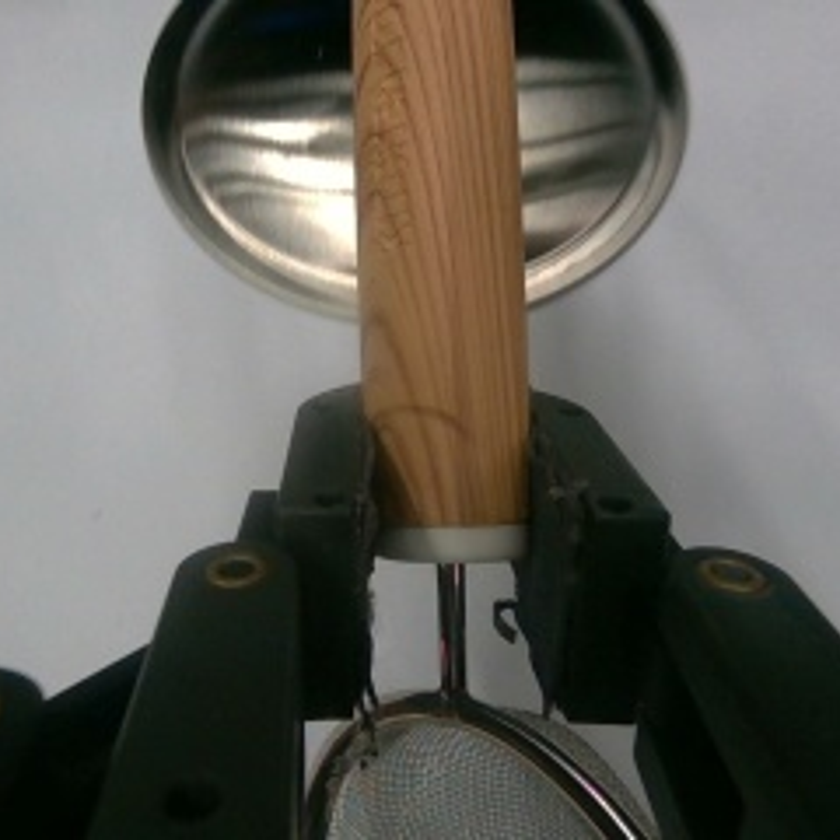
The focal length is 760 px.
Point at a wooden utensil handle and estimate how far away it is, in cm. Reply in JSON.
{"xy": [432, 43], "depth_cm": 9.6}
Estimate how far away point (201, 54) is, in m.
0.21
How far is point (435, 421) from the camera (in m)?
0.09
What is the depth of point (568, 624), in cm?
7.8
